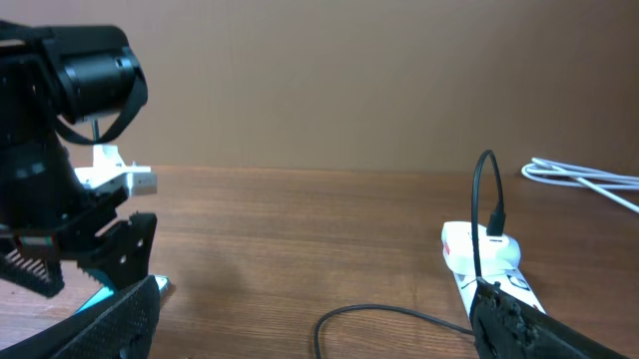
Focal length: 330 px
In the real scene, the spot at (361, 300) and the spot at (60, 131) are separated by 30.6 centimeters, point to point.
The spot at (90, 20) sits 57.1 centimeters from the camera.
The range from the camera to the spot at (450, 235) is 38.1 centimeters.
